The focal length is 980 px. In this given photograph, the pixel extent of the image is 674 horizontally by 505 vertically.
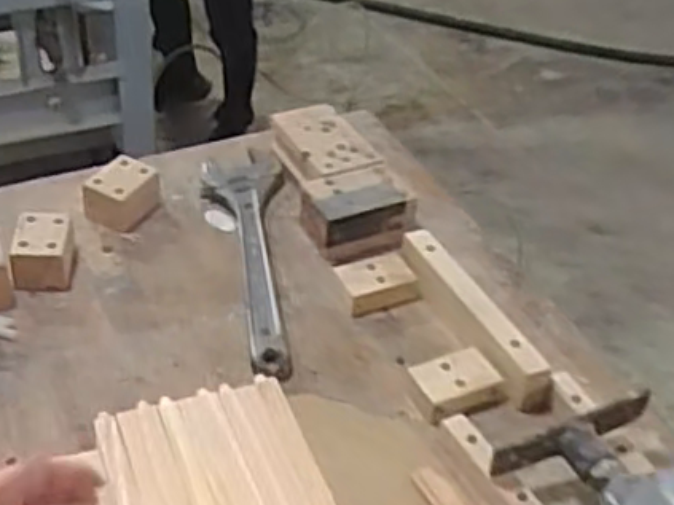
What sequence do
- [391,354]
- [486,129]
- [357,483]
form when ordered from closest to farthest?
1. [357,483]
2. [391,354]
3. [486,129]

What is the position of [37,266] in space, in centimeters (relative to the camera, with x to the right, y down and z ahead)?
(-30.4, 1.5, 97.5)

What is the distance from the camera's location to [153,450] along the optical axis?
0.76 metres

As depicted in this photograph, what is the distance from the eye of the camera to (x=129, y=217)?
42.26 inches

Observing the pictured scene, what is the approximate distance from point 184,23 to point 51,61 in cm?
52.3

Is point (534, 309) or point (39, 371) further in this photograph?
point (534, 309)

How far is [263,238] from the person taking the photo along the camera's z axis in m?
1.09

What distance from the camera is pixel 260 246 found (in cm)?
107.0

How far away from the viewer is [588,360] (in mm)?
1006

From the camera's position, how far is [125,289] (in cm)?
101.1

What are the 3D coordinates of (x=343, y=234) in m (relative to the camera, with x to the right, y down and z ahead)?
(0.006, -0.019, 1.055)

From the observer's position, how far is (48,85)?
1959 mm

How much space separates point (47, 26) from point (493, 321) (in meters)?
1.18

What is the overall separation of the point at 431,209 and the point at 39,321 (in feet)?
1.50

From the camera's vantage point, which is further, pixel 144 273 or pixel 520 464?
pixel 144 273

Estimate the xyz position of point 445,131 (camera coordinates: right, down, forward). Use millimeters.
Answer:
(315, -355, 2932)

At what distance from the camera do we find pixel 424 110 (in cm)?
295.5

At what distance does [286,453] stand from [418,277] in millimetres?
301

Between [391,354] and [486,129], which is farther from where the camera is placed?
[486,129]

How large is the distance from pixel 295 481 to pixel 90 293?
35.8 centimetres

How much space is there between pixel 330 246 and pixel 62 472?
48.9 cm

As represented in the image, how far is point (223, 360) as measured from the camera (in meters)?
0.93

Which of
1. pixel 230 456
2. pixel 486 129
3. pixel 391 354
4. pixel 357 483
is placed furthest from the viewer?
pixel 486 129
